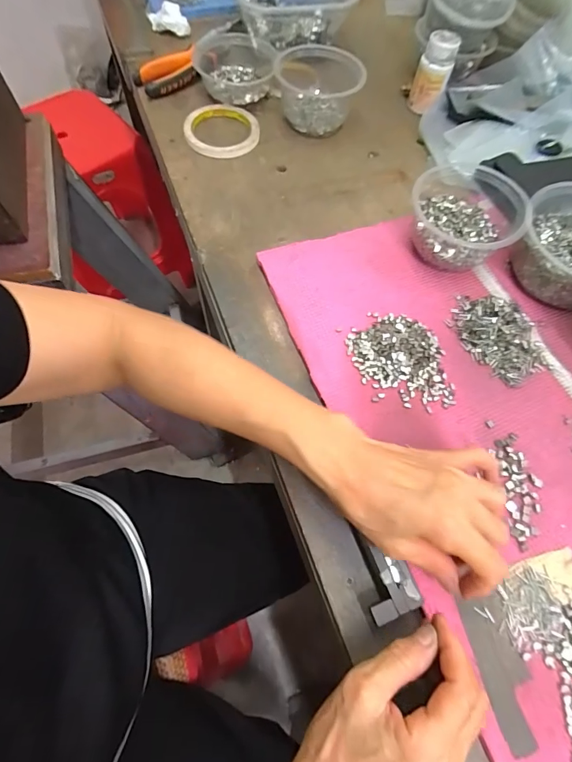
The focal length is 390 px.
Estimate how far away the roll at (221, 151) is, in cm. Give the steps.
Endpoints: (183, 131), (260, 131)
Real size ≈ 10.2 cm
Size in the image = 260 − 183 = 77 px
Distance = focal length × real size ÷ size in the image = 390 × 10.2 ÷ 77 = 51.7 cm
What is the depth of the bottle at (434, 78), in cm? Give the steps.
Endpoints: (447, 30), (419, 115)
Real size ≈ 12.3 cm
Size in the image = √((447 − 419)² + (115 − 30)²) = 89 px
Distance = focal length × real size ÷ size in the image = 390 × 12.3 ÷ 89 = 53.9 cm
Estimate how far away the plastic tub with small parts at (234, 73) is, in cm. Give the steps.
Endpoints: (192, 55), (277, 55)
Real size ≈ 11.9 cm
Size in the image = 277 − 192 = 85 px
Distance = focal length × real size ÷ size in the image = 390 × 11.9 ÷ 85 = 54.6 cm
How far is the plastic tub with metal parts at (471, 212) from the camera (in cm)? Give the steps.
Endpoints: (413, 215), (530, 215)
Real size ≈ 12.8 cm
Size in the image = 530 − 413 = 117 px
Distance = focal length × real size ÷ size in the image = 390 × 12.8 ÷ 117 = 42.7 cm
